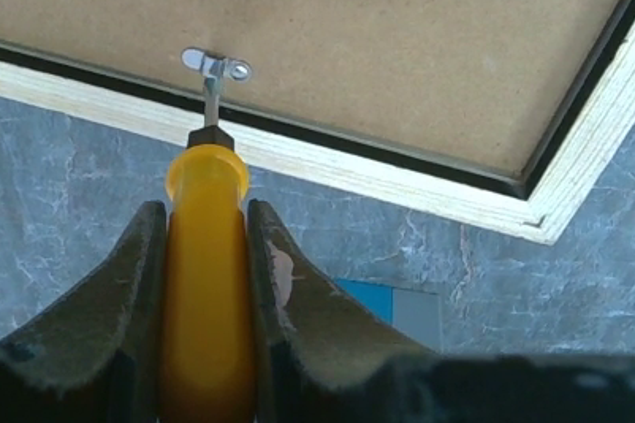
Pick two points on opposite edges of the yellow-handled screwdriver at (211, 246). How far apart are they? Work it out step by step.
Physical size ≈ 1.4 cm
Opposite edges: (168, 246), (246, 246)
Apparent size = 246 − 168 = 78 px
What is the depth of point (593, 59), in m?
0.194
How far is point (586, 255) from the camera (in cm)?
24.9
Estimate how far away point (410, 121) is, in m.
0.220
